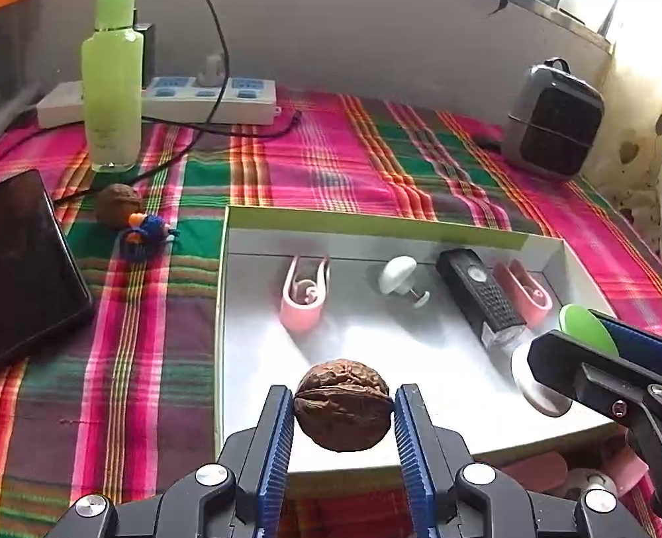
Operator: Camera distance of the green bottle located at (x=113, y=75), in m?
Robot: Its depth is about 0.237 meters.
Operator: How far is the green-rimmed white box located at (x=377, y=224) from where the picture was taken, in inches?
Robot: Approximately 9.5 inches.
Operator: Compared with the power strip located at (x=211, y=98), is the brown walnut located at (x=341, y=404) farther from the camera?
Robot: no
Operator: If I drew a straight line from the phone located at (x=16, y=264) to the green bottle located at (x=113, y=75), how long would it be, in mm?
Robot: I get 146 millimeters.
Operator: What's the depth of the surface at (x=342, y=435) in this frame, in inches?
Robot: The depth is 4.3 inches.
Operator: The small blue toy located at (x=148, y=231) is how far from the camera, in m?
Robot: Looks like 0.219 meters.
